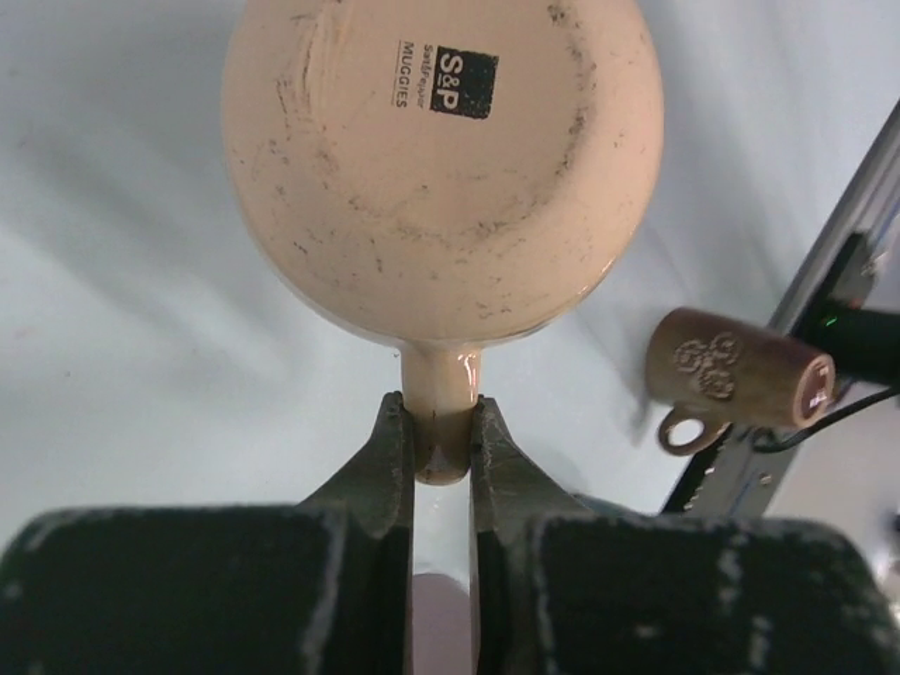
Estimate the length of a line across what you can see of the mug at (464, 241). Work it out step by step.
Actual span ≈ 7.0 cm
Endpoints: (256, 241), (629, 241)
Span in the image = 629 - 256 = 373 px
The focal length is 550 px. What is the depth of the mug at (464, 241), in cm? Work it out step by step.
Distance = focal length * actual span / span in the image = 550 * 7.0 / 373 = 10.3 cm
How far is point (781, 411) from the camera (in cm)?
29.6
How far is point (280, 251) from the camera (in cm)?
9.9
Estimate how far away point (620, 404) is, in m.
0.342
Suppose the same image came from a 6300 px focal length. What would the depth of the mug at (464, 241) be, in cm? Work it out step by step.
Distance = focal length * actual span / span in the image = 6300 * 7.0 / 373 = 118.2 cm
